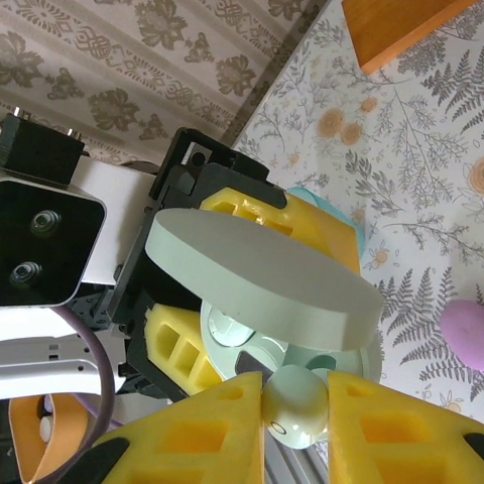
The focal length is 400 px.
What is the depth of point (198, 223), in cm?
8.8
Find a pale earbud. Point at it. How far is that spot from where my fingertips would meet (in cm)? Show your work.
Where the fingertips would meet: at (295, 391), depth ~ 9.3 cm
Pale earbud: at (294, 393), depth ~ 8.2 cm
Ahead = object depth - fingertip depth = 8.2 - 9.3 = -1.1 cm
Right of the fingertips ~ 0.0 cm
Down from the fingertips ~ -0.4 cm
Straight-line distance = sqrt(ahead**2 + right**2 + down**2) = sqrt((-1.1)**2 + 0.0**2 + (-0.4)**2) = 1.2 cm
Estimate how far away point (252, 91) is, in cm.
67.2
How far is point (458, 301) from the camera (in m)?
0.33
